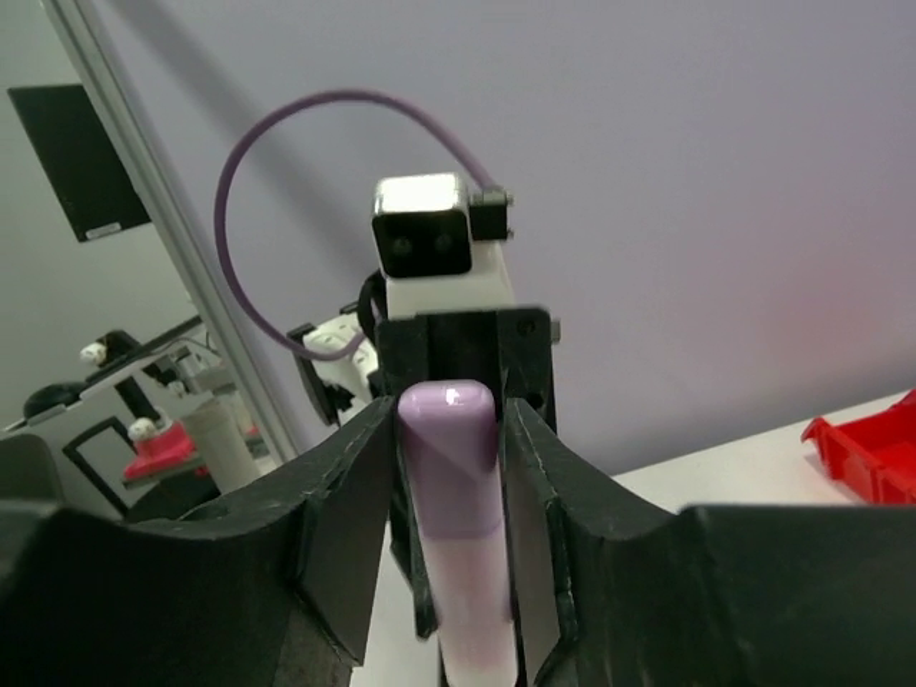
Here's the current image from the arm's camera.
The lateral move that lines the hand up with the lilac marker is 0.1 cm to the right.
